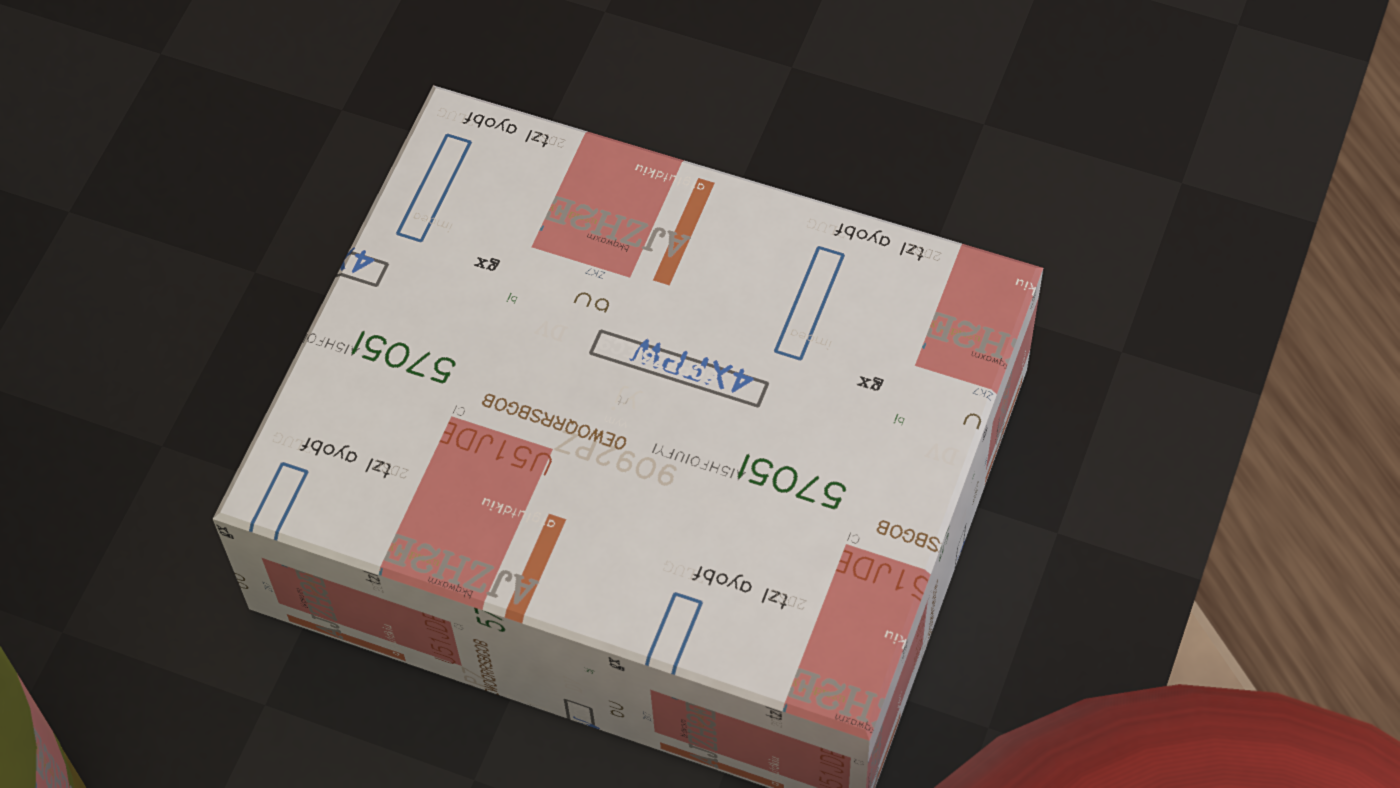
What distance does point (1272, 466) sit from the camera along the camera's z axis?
1067 mm

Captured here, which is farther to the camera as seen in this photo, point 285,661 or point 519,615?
point 285,661

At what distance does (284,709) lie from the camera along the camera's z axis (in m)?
0.351

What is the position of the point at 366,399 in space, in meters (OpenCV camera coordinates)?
(-0.041, 0.001, 0.341)

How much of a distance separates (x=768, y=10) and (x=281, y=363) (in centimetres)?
8.9

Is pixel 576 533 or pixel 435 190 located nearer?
pixel 576 533

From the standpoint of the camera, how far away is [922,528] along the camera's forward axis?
0.330 meters

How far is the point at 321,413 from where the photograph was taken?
0.340 metres

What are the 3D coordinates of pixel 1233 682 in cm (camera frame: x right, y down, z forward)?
(6.8, 3.7, 35.0)

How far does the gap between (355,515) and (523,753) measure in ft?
0.129

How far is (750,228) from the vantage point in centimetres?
35.1

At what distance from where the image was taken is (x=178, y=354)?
0.377 meters

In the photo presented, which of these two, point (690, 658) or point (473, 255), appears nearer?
point (690, 658)

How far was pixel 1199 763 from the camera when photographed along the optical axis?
0.269m

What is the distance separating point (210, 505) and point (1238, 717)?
0.150 metres

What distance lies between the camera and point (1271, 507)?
105.8cm

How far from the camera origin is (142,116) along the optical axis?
396 mm

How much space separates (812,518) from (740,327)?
2.8 cm

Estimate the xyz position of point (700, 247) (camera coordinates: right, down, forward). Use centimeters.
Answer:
(0.0, -1.9, 35.0)

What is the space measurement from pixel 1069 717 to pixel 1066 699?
6.5cm

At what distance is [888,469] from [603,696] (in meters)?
0.045
